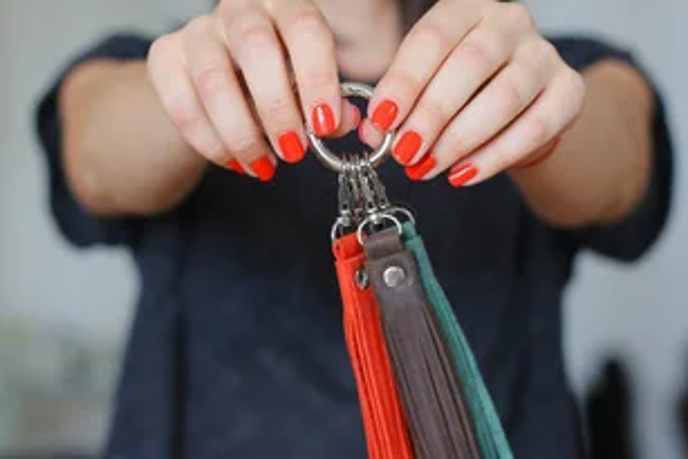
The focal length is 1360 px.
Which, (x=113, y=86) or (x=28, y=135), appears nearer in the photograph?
(x=113, y=86)

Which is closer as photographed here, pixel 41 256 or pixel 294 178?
pixel 294 178

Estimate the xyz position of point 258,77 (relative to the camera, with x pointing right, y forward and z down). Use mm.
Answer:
(-30, 482, -54)

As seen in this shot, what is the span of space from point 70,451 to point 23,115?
0.77 meters

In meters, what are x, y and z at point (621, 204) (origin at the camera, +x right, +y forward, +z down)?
(0.15, 0.72, -0.01)

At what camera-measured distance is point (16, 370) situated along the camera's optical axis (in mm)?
1942

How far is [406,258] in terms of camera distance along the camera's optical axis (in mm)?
498

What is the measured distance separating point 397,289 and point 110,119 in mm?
221

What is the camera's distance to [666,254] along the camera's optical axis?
195 cm

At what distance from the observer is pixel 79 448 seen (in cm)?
211

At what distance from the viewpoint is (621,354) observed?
77.3 inches

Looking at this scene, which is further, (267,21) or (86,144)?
(86,144)

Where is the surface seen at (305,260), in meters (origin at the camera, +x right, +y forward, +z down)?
(-0.02, 0.79, 0.02)

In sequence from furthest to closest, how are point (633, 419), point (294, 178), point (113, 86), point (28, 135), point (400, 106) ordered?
1. point (28, 135)
2. point (633, 419)
3. point (294, 178)
4. point (113, 86)
5. point (400, 106)

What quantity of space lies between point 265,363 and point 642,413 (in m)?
1.31

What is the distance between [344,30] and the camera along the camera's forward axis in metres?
0.83

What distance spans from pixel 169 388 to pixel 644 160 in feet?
0.95

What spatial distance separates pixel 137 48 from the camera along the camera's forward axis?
2.49 feet

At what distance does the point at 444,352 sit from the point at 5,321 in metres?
2.02

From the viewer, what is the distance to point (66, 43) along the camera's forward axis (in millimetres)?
2529

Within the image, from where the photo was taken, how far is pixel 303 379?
2.52 feet

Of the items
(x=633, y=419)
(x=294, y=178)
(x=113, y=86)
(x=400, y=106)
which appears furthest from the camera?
(x=633, y=419)

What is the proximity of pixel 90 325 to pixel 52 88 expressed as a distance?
5.89 ft
